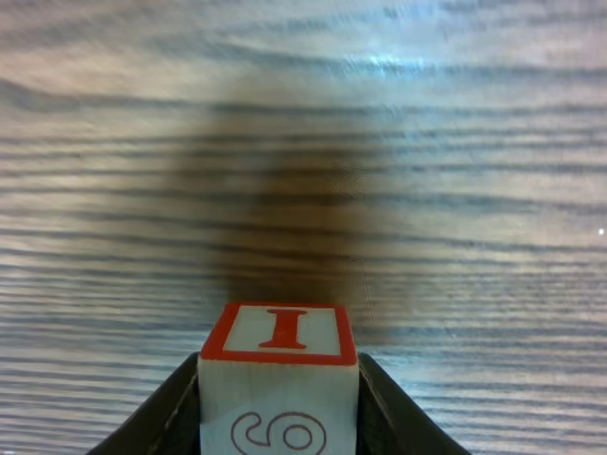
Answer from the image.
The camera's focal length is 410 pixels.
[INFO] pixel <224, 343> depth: 3.3 inches
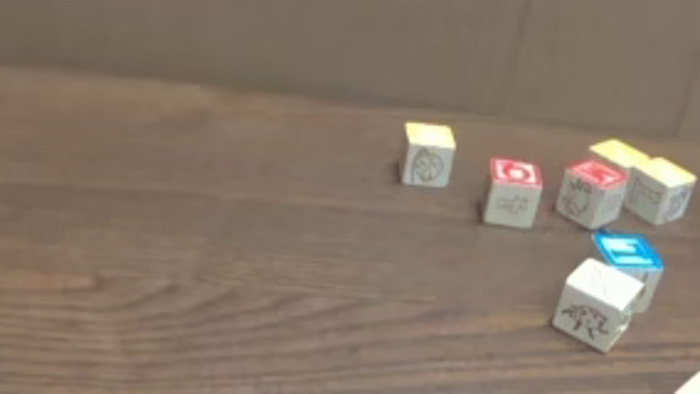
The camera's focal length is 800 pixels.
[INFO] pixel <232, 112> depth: 22.6 inches
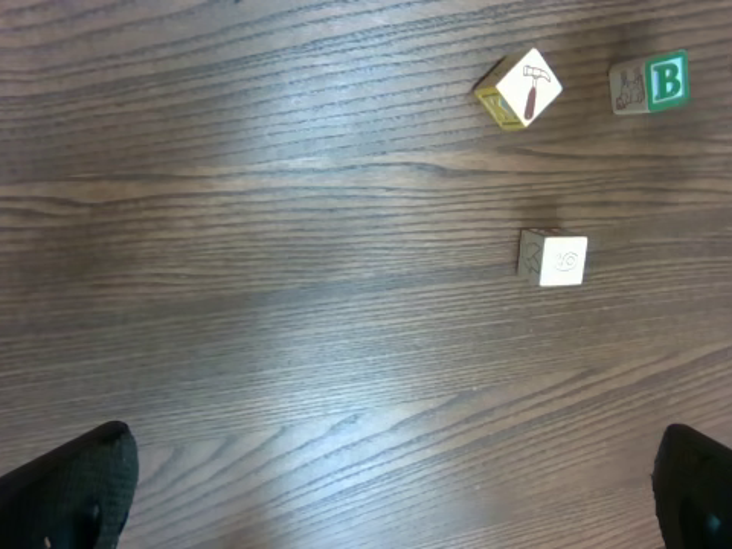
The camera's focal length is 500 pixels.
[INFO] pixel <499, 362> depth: 13.4 inches
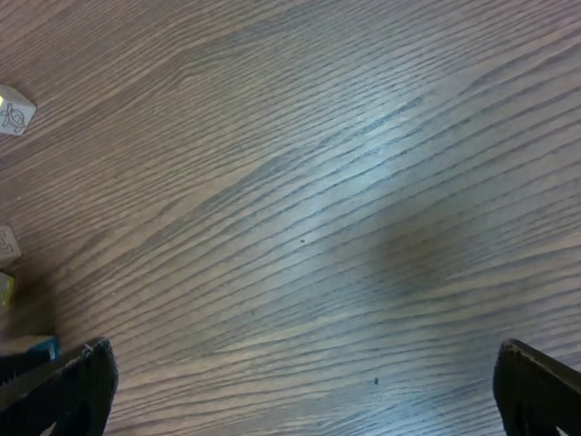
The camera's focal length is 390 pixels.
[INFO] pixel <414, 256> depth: 10.3 inches
